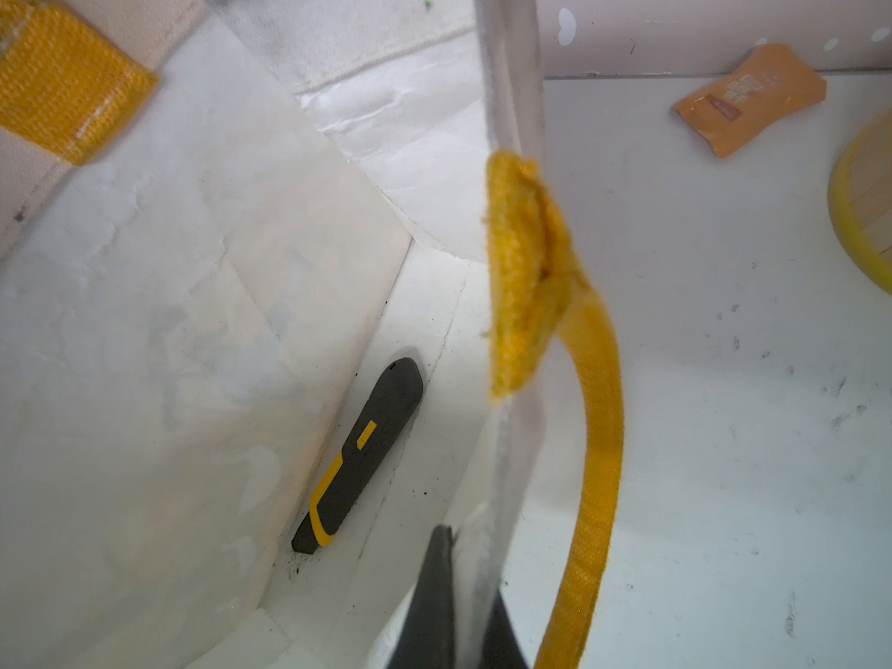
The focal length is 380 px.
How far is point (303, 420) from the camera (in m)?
0.280
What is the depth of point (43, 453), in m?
0.163
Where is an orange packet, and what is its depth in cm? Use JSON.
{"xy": [775, 85], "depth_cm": 29.5}
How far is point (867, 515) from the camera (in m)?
0.218
